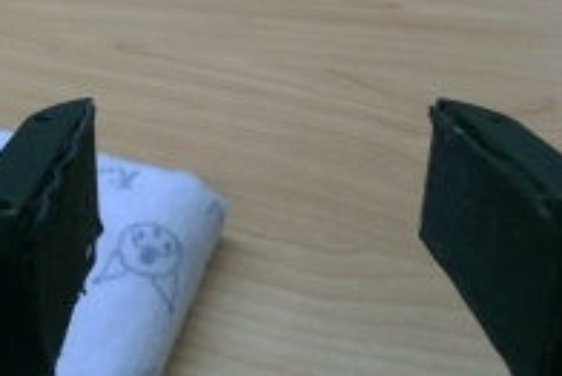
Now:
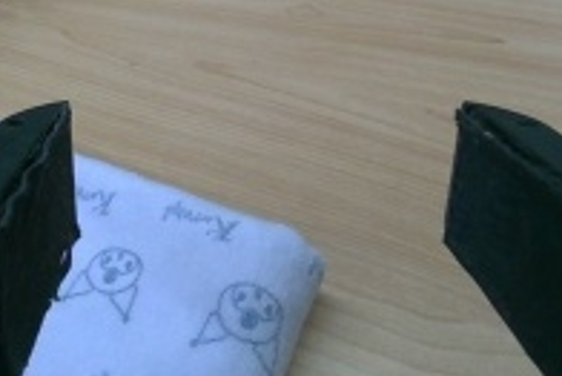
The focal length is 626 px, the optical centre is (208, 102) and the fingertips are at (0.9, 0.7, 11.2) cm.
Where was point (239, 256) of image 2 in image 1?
[139, 200]
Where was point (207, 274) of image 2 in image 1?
[110, 218]
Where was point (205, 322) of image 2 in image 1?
[107, 261]
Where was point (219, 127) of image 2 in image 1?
[135, 100]
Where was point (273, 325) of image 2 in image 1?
[172, 260]
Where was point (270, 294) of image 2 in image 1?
[169, 232]
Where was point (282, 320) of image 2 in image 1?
[181, 256]
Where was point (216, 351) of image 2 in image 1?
[117, 286]
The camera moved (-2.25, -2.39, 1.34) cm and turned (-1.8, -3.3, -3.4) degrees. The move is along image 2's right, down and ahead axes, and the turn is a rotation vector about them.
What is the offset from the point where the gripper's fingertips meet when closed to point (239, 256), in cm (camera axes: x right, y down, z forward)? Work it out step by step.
Same point in image 1: (139, 200)
Lens distortion: small
Without the rotation = (139, 200) rotated by (1.8, 3.3, 3.4) degrees = (170, 176)
Shift in y = 176 - 256 = -80 px
Pixels from centre = 176 - 102 = 74 px
Depth = (focal length * move down - pixels from centre * move ahead) / shift = (626 * (-2.39) - 74 * 1.34) / (-80) = (-1496.14 - 99.16) / (-80) = -1595.3 / (-80) = 19.9 cm
Right of the camera = (x - centre x) * depth / focal length = (239 - 208) * 19.9 / 626 = 1.0 cm
Down from the camera = (y - centre y) * depth / focal length = (256 - 102) * 19.9 / 626 = 4.9 cm
Offset = (right, down, depth) - fingertips = (1.0, 4.9, 19.9) - (0.9, 0.7, 11.2) = (0.1, 4.2, 8.7) cm
Between the fingers? no
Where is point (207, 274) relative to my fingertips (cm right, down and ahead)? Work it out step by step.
Same point in image 1: (110, 218)
Lens distortion: small
Without the rotation = (110, 218) rotated by (1.8, 3.3, 3.4) degrees = (141, 192)
Shift in y = 192 - 274 = -82 px
Pixels from centre = 192 - 102 = 90 px
Depth = (focal length * move down - pixels from centre * move ahead) / shift = (626 * (-2.39) - 90 * 1.34) / (-82) = (-1496.14 - 120.6) / (-82) = -1616.74 / (-82) = 19.7 cm
Right of the camera = (x - centre x) * depth / focal length = (207 - 208) * 19.7 / 626 = 0.0 cm
Down from the camera = (y - centre y) * depth / focal length = (274 - 102) * 19.7 / 626 = 5.4 cm
Offset = (right, down, depth) - fingertips = (0.0, 5.4, 19.7) - (0.9, 0.7, 11.2) = (-0.9, 4.7, 8.5) cm
Between the fingers? no
